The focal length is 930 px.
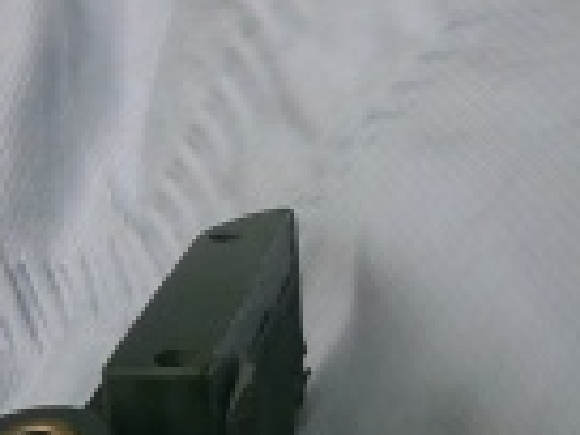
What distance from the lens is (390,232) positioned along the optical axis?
11.6cm

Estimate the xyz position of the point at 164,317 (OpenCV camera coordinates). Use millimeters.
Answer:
(-11, 9, 89)

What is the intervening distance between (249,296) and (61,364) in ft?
0.24

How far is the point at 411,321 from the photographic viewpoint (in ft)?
0.35

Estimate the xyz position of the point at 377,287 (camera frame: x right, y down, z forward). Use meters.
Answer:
(0.011, 0.009, 0.114)

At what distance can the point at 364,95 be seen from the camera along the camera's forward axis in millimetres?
136

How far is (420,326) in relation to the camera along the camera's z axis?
10.6 centimetres

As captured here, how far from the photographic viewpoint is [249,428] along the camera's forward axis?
85 mm

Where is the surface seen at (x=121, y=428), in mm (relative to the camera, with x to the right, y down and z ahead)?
(-14, 18, 81)

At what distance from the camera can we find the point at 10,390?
0.515ft

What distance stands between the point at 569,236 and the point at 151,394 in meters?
0.05

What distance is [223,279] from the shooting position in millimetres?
95

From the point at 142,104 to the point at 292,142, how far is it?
47mm

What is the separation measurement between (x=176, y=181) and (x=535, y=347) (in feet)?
0.27

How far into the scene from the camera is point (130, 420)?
3.19 inches

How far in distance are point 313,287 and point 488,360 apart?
34 millimetres

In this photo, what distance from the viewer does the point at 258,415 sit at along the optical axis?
8.7cm
